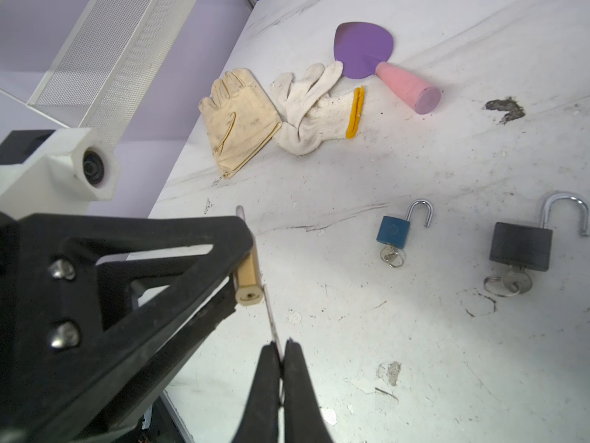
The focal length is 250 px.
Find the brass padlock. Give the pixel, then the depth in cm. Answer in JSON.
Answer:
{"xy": [247, 274], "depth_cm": 9.8}

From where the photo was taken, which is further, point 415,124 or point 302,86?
point 302,86

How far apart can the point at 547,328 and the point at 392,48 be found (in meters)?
0.314

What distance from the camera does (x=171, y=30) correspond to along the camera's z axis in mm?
375

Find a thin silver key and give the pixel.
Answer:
(270, 314)

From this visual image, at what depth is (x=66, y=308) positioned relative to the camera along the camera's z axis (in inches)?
2.78

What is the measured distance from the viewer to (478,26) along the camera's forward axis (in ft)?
0.917

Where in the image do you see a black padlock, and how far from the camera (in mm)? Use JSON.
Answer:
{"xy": [521, 248], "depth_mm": 196}

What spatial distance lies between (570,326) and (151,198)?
638 millimetres

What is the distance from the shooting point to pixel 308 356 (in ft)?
0.842

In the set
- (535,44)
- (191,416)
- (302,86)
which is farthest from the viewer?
(302,86)

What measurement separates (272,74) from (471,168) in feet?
1.166

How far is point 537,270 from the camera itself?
0.633ft

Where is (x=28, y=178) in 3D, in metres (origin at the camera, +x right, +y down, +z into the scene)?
(-0.123, -0.018, 0.106)

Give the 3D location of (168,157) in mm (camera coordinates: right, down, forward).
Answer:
(-291, -137, 548)

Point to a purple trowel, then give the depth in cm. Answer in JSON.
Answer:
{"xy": [363, 50], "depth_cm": 34.1}

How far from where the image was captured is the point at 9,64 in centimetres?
33.5

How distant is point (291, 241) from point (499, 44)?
28.9 centimetres

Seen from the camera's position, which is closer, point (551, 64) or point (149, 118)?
point (551, 64)

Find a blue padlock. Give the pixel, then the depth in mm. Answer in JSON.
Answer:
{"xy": [392, 231], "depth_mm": 245}

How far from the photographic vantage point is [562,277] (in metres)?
0.189

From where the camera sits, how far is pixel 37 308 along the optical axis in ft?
0.222
